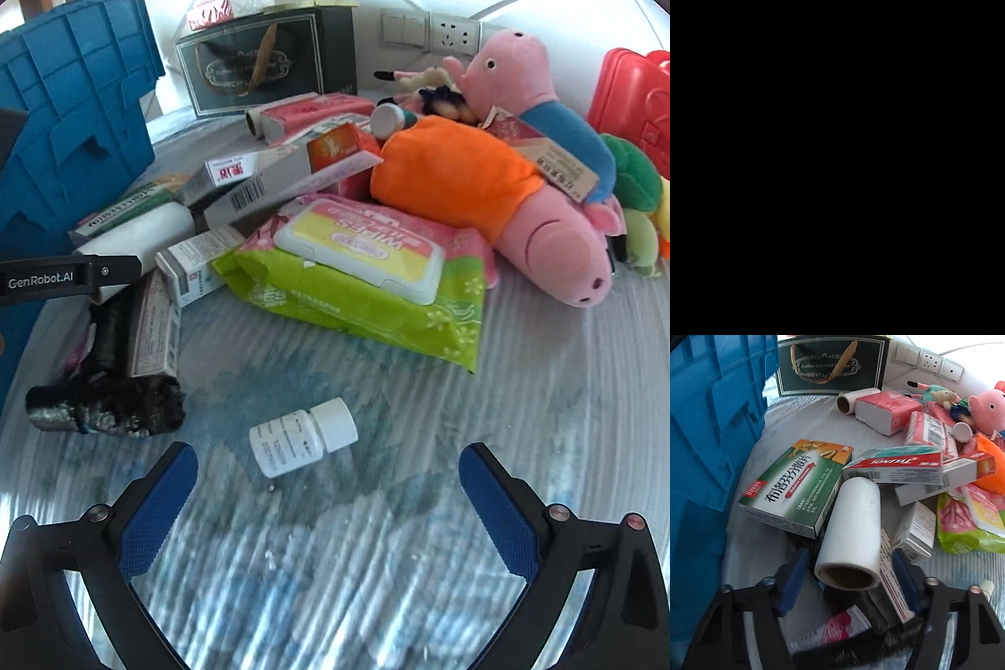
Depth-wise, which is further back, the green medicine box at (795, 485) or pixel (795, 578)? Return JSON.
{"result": "green medicine box at (795, 485)"}

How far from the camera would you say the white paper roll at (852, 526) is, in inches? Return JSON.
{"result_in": 4.3}

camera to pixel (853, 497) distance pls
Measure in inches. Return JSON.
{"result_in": 5.2}

